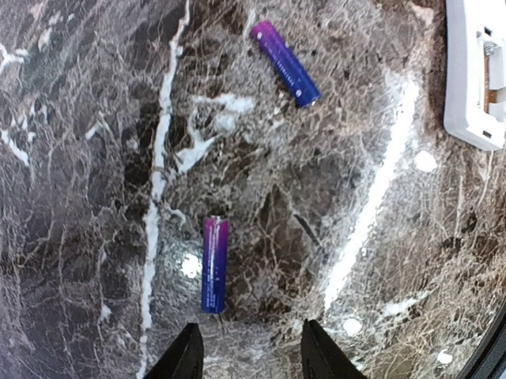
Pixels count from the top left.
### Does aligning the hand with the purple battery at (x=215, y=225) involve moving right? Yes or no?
no

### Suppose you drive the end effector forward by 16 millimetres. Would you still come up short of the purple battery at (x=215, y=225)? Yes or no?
yes

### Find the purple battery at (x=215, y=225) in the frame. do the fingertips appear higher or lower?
lower

